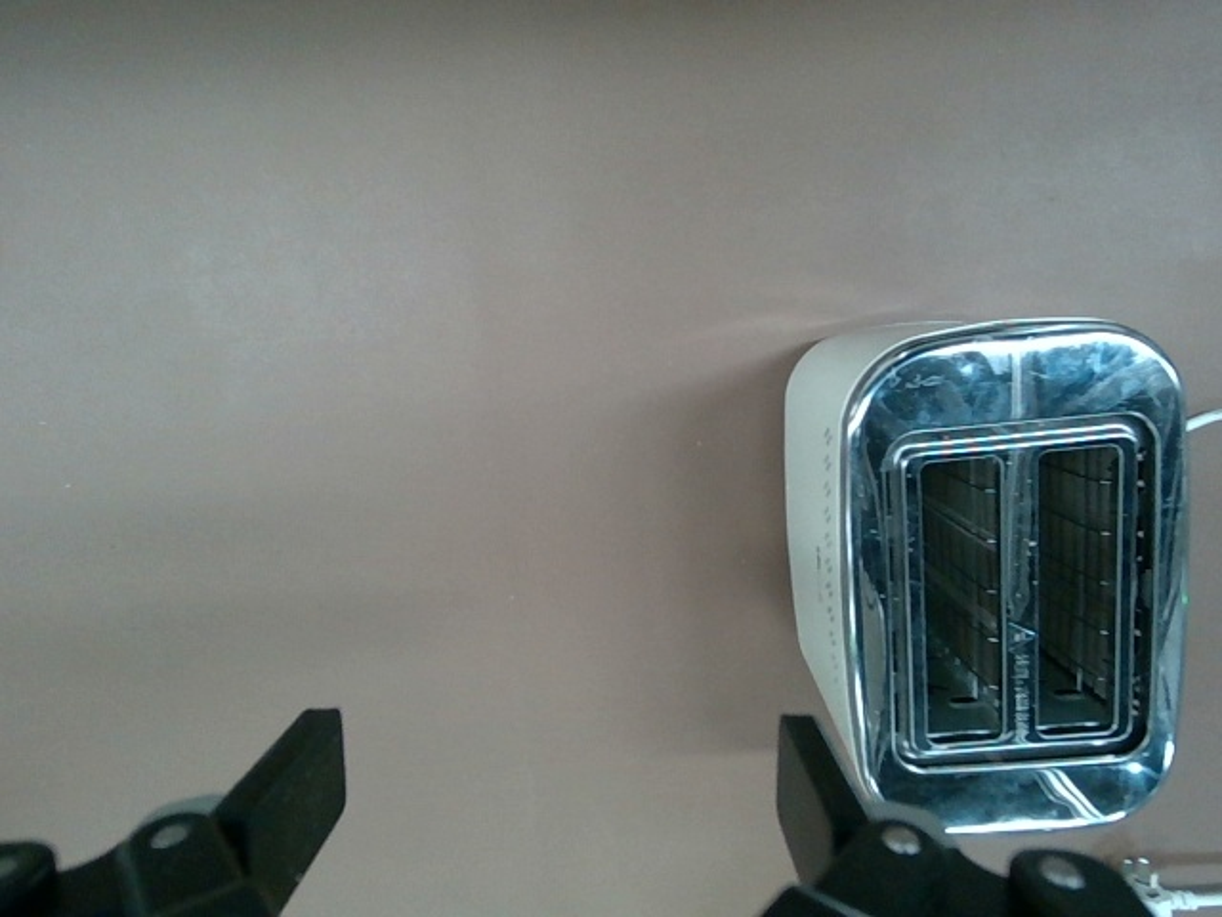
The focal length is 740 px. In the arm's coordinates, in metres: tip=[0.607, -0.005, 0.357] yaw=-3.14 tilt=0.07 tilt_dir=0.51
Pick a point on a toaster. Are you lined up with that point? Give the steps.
Toaster: pixel (993, 595)
Going straight down, the gripper lands at: (627, 469)
Gap right in the picture: about 0.181 m
Gap up in the picture: about -0.033 m
Picture right, in the arm's axes = (cos(yaw), sin(yaw)) = (cos(-3.14), sin(-3.14)) = (-1.000, -0.002)
Picture up, in the arm's axes = (-sin(yaw), cos(yaw)) = (0.002, -1.000)
Move = gap right * picture right + gap up * picture up = 0.181 * (-1.000, -0.002) + (-0.033) * (0.002, -1.000) = (-0.181, 0.033) m
New position = tip + move = (0.607, -0.005) + (-0.181, 0.033) = (0.426, 0.028) m
Distance to move = sqrt((-0.181)^2 + 0.033^2) = 0.184 m
Lined up (within 0.02 m)? 0.184 >= 0.02, so no
